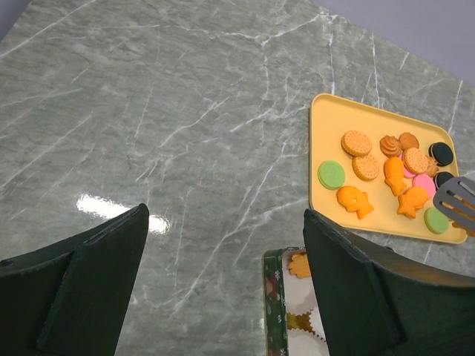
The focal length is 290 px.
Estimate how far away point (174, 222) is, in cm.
36.2
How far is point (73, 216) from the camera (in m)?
0.329
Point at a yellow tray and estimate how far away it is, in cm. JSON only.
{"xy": [335, 115], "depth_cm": 49.2}
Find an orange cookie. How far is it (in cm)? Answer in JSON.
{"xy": [357, 144], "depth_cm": 46.3}
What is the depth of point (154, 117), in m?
0.393
